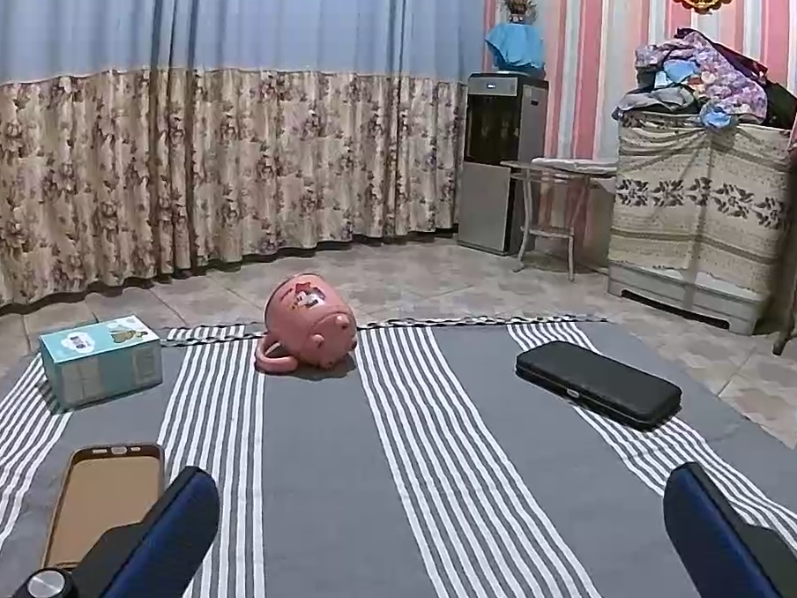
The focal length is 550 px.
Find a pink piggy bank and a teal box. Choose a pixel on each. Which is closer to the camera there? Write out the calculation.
Pink piggy bank: pixel (308, 320), depth: about 49.6 cm
Teal box: pixel (102, 360), depth: about 41.3 cm
Compare the depths: 41.3 < 49.6
Closer to the camera: teal box
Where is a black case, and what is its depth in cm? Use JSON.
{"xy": [602, 384], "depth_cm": 48.2}
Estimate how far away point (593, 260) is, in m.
2.841
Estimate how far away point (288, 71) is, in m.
2.417
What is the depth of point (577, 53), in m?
2.775
